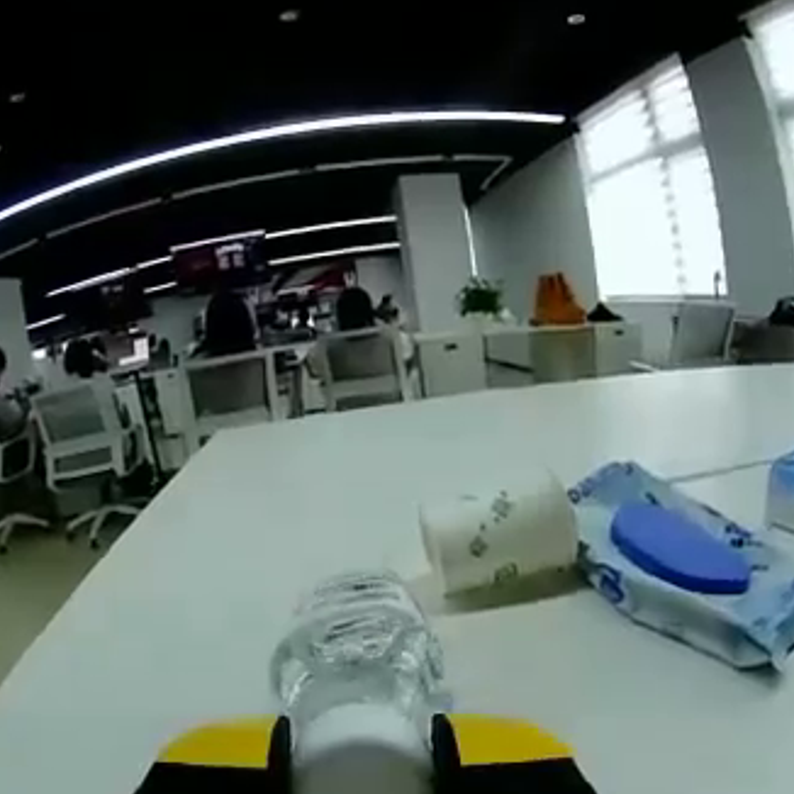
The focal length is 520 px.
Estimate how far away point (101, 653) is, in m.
0.295
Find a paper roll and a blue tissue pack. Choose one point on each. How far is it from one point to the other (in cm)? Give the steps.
Paper roll: at (515, 532), depth ≈ 29.5 cm
Blue tissue pack: at (753, 624), depth ≈ 19.8 cm
Offset in the image plane ≈ 11.3 cm
Depth offset = 29.5 - 19.8 = 9.7 cm
Total distance = √(offset in the image plane² + depth offset²) = √(11.3² + 9.7²) = 14.9 cm
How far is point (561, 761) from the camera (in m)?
0.081
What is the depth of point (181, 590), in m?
0.372
